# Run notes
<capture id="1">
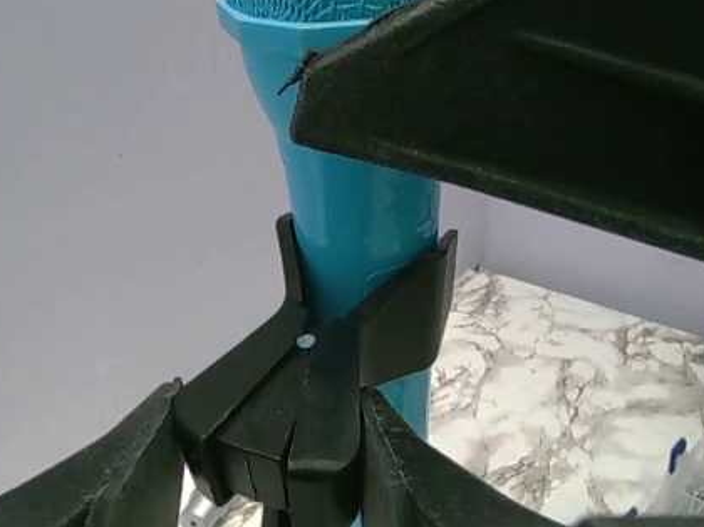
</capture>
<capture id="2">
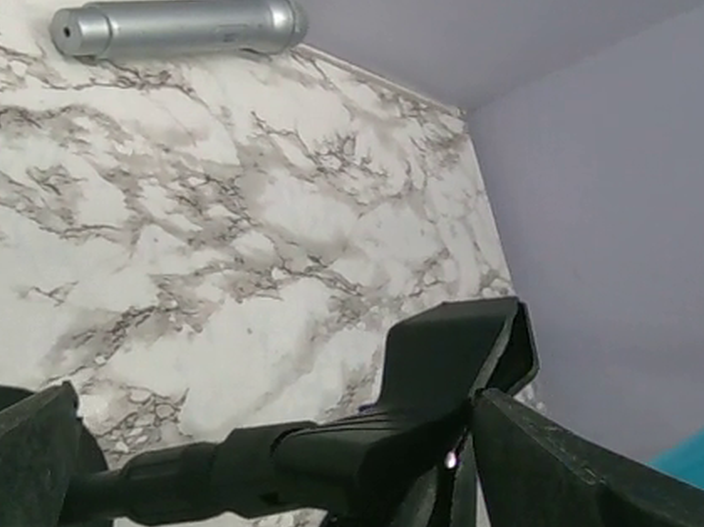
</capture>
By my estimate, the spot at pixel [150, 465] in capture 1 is 9.7 centimetres from the camera.
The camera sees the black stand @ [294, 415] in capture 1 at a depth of 12.6 centimetres.
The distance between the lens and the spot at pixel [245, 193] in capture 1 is 55.5 centimetres.
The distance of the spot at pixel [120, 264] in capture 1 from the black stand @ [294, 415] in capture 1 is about 37.6 centimetres.
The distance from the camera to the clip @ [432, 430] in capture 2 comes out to 14.3 centimetres.
